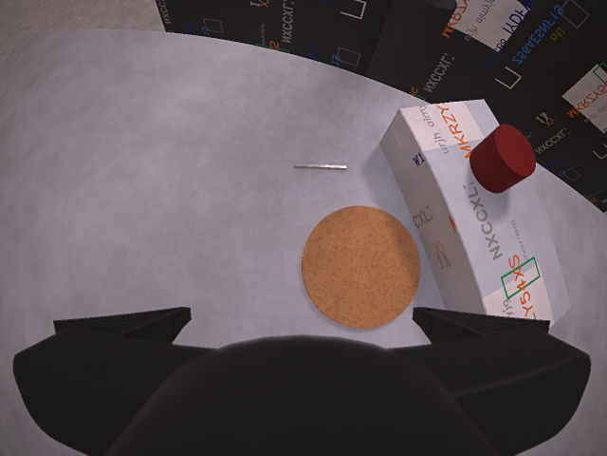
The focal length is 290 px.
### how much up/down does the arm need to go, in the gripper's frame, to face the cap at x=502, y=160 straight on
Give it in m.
Up by 0.082 m

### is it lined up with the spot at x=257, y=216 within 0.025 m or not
No

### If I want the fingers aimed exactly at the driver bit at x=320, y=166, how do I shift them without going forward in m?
Right by 0.014 m; up by 0.083 m

